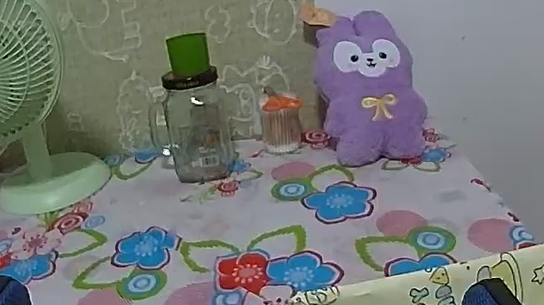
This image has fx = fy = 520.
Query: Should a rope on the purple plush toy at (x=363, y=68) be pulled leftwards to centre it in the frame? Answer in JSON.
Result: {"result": "yes"}
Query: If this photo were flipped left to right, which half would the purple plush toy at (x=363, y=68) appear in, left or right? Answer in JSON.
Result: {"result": "left"}
